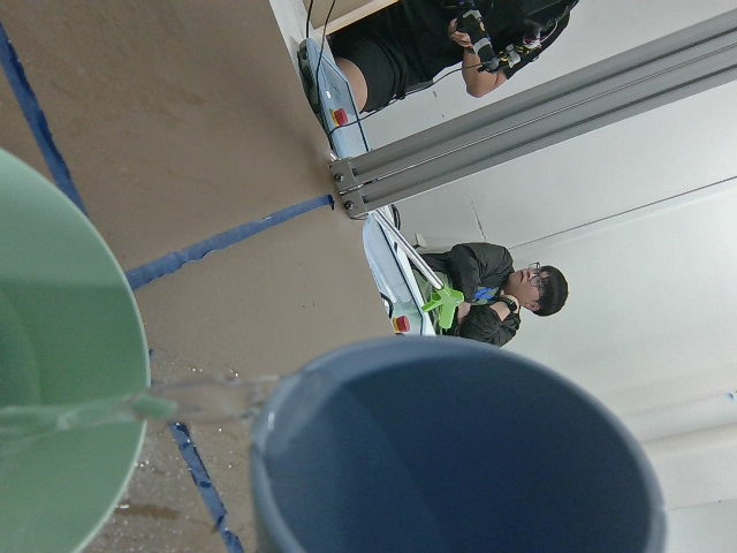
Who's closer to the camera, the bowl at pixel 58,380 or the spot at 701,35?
The bowl at pixel 58,380 is in front.

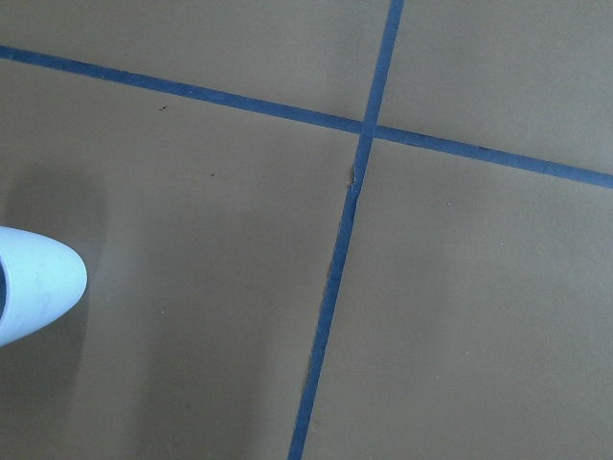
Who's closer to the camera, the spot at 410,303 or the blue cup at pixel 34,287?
The blue cup at pixel 34,287 is in front.

